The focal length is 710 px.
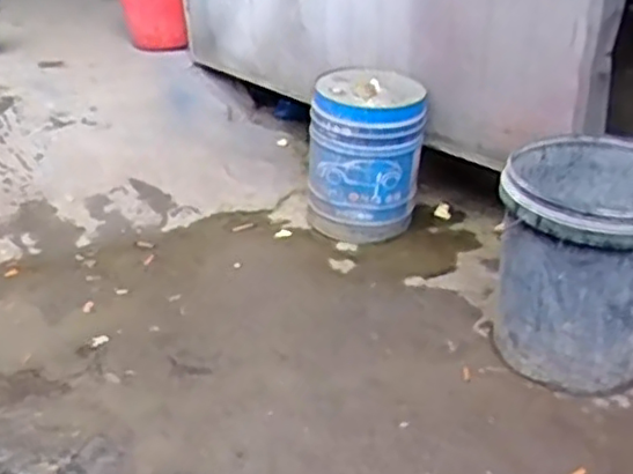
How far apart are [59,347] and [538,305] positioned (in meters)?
0.915

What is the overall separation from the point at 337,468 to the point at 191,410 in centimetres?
27.5

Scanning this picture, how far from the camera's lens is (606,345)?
1211 millimetres

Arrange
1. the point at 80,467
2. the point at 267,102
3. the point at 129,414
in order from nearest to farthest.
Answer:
the point at 80,467, the point at 129,414, the point at 267,102

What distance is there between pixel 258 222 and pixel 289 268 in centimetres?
27.1

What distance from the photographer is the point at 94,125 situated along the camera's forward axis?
7.192 ft

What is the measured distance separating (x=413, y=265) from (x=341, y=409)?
61.2 centimetres

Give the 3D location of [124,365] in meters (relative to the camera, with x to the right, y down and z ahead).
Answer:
(-0.367, 0.246, 1.357)

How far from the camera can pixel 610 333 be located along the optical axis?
1196 mm

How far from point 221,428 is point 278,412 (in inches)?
3.99

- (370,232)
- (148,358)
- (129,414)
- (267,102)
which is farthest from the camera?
(267,102)

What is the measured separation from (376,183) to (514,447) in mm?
710

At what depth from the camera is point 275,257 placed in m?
1.693

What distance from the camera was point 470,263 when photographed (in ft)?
5.517

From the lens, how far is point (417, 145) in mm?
1683

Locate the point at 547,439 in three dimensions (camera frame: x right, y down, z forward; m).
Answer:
(0.387, 0.340, 1.194)

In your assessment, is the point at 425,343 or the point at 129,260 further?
the point at 129,260

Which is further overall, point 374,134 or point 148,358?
point 374,134

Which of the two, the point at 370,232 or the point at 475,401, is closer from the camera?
the point at 475,401

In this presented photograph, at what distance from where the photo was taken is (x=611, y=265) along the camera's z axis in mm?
1104

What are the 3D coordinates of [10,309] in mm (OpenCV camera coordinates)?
(-659, 156, 1532)

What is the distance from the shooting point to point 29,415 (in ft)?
4.068

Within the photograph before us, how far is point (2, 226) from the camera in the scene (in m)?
1.816
